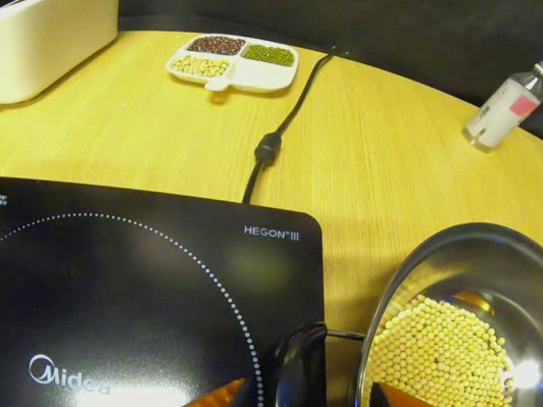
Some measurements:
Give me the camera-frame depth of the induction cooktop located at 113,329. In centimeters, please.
14.1 cm
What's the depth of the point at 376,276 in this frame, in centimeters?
24.9 cm
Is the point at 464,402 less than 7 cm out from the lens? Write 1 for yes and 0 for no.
0
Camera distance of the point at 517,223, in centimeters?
34.0 cm
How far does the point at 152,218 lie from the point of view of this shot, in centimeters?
18.7 cm
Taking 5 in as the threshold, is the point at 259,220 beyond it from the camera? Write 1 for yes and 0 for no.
1
